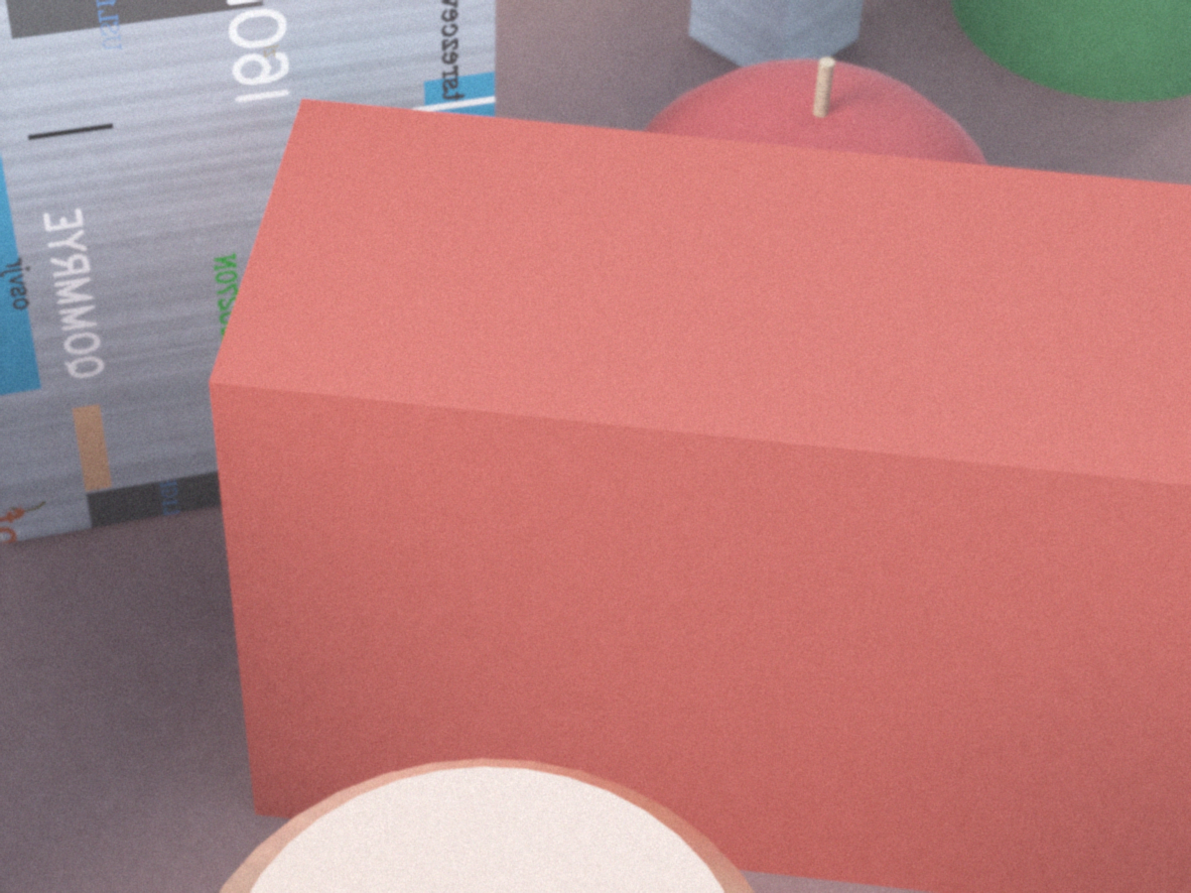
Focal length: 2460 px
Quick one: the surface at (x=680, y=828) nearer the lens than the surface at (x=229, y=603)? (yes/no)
Yes

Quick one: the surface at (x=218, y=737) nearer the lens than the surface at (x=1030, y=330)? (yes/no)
No

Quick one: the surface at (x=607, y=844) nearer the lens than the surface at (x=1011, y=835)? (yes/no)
Yes

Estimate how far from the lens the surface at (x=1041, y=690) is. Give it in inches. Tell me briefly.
About 13.4 inches.

